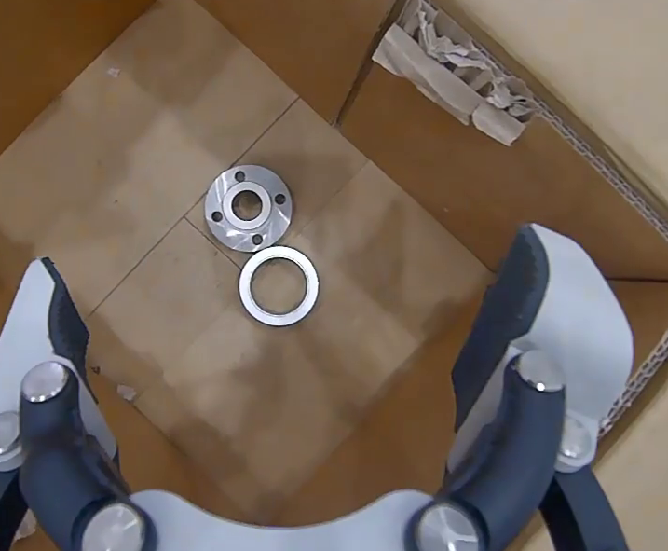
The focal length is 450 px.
The distance separating the spot at column 262, row 268 and the box at column 25, row 91 is roughly 18.4 centimetres.
distance from the spot at column 647, row 353 to the spot at column 206, row 413 is roughly 24.4 centimetres
The spot at column 224, row 188 and the spot at column 74, row 501 differ in depth, and the closer of them is the spot at column 74, row 501.
The box at column 25, row 91 appears at a camera distance of 24.8 centimetres.
